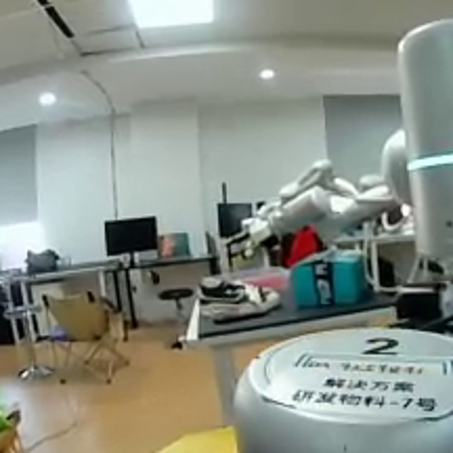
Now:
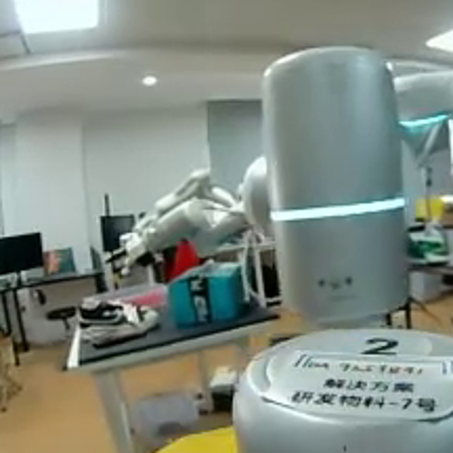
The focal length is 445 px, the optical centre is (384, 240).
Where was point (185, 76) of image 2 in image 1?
[302, 71]
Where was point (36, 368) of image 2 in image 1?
[145, 344]
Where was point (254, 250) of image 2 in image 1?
[372, 242]
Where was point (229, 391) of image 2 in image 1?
hidden
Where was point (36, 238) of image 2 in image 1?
[151, 221]
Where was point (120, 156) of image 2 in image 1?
[238, 147]
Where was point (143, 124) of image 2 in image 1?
[261, 117]
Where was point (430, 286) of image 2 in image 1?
out of view
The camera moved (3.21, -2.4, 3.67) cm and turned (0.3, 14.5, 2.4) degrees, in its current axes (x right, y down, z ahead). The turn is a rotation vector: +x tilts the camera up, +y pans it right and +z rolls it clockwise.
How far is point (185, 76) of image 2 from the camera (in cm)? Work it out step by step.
Same point in image 1: (302, 71)
Lens distortion: too large to triangulate
Depth by eye: about 376.6 cm
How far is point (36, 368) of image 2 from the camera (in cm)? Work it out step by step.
Same point in image 1: (145, 344)
Lens distortion: too large to triangulate
Depth by eye: about 299.3 cm
